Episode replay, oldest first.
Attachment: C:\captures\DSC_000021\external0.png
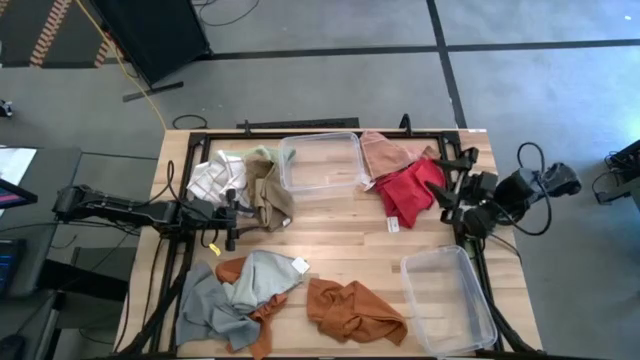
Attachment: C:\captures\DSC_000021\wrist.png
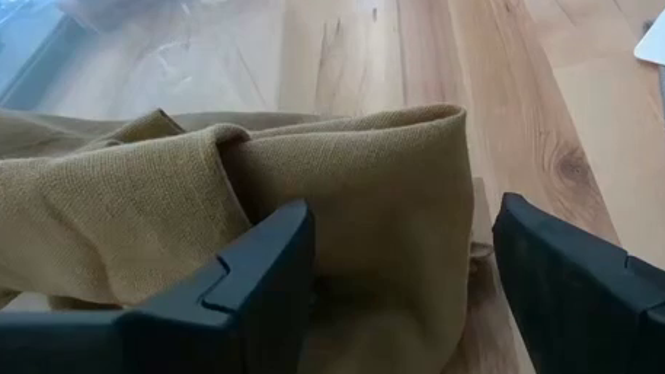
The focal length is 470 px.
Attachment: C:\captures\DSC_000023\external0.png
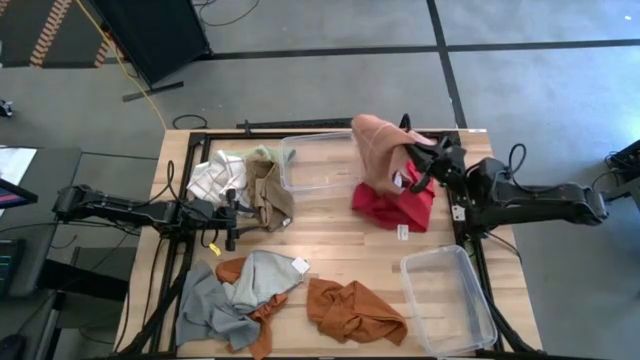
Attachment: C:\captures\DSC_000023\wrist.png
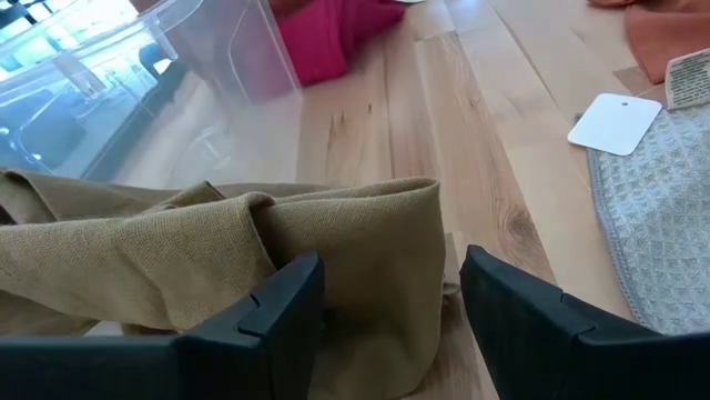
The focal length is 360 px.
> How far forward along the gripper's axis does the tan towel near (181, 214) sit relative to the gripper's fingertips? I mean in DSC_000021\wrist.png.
9 mm.
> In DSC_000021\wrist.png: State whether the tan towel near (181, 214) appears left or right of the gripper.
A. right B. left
B
